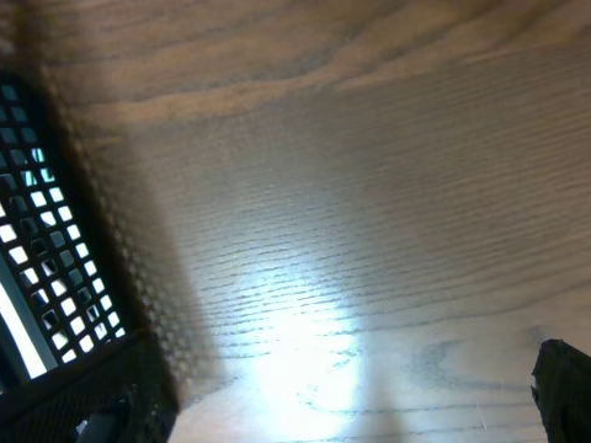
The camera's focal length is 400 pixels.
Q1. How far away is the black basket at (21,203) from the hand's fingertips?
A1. 210 millimetres

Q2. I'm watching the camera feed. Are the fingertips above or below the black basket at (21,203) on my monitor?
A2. below

